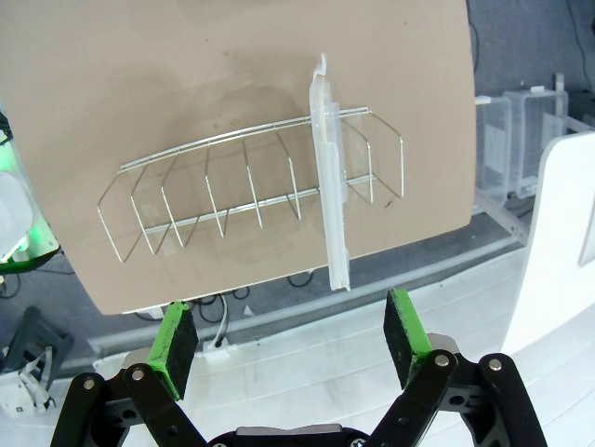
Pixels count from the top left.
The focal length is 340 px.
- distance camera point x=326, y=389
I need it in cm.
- 132.7 centimetres.
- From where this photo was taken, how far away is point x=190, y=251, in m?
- 0.426 metres.
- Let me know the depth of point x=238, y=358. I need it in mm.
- 1558 millimetres.
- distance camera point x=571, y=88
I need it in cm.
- 127.3 centimetres.
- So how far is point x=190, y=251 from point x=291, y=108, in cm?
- 22.1 centimetres.
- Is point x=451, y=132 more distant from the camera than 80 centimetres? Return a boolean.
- False
